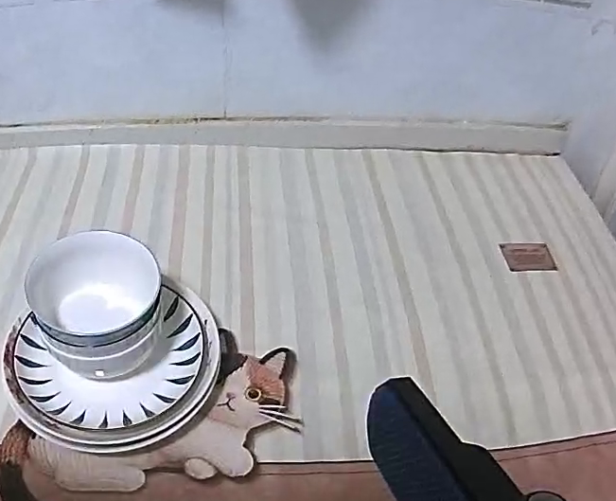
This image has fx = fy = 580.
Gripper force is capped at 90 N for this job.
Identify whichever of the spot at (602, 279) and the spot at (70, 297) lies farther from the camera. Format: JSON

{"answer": "spot at (602, 279)"}

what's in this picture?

White bowls stacked on patterned plates sit on a striped mat with a cat printed on it, with a dark gripper finger in the foreground.

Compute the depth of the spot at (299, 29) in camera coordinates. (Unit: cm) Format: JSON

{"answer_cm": 71.3}

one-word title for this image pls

Tableware

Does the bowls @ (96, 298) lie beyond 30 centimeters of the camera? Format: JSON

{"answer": true}

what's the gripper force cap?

90 N

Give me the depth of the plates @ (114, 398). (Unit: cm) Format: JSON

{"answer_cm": 48.7}

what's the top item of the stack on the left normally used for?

holding food or soup

